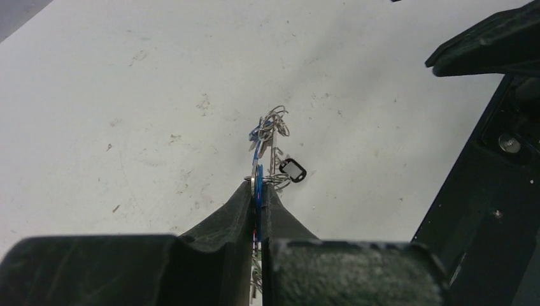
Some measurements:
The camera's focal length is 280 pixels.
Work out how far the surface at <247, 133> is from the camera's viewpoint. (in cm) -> Looks like 40.7 cm.
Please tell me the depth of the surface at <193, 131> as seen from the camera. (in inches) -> I'd say 16.1 in.
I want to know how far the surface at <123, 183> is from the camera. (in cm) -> 38.6 cm, roughly.
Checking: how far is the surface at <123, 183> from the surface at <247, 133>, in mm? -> Approximately 189 mm.
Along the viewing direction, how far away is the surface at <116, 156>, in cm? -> 39.8 cm, roughly.
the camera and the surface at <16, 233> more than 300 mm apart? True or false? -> True
